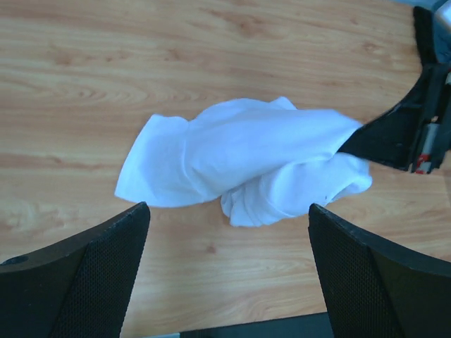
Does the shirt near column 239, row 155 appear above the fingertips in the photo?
Yes

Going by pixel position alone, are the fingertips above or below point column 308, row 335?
Above

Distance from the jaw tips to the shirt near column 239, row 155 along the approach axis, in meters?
0.142 m

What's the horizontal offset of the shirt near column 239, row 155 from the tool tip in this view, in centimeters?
Right 1.2 cm

